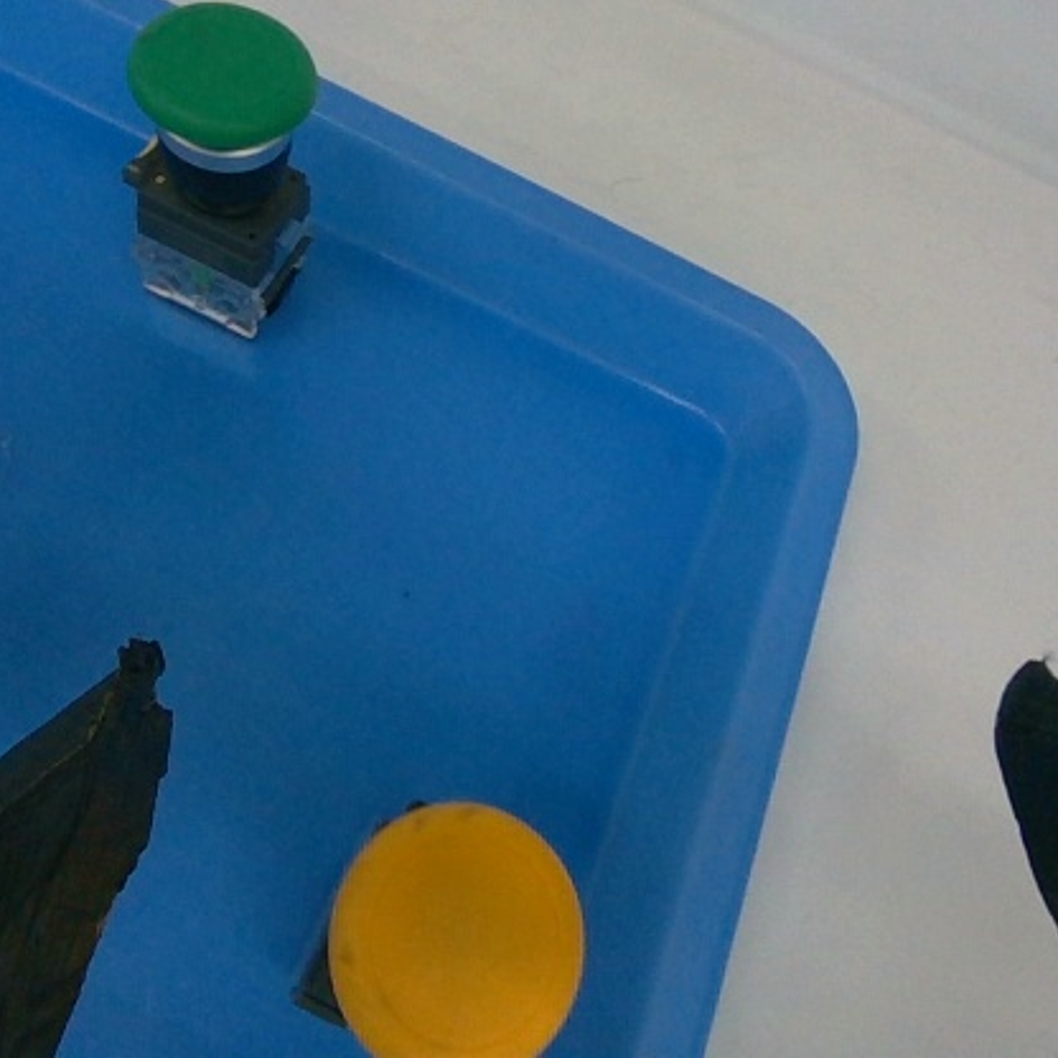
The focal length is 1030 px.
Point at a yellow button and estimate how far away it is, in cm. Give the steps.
Position in the image: (453, 934)
Edge pixels: (337, 894), (578, 989)
Apparent span = sqrt((578 - 337)^2 + (989 - 894)^2) = 259 px
Actual span: about 3.8 cm
Distance = focal length * actual span / apparent span = 1030 * 3.8 / 259 = 15.1 cm
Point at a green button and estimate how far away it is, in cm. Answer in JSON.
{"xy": [222, 77], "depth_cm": 20.6}
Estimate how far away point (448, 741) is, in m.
0.235
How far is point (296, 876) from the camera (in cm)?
21.4
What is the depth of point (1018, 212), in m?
0.376
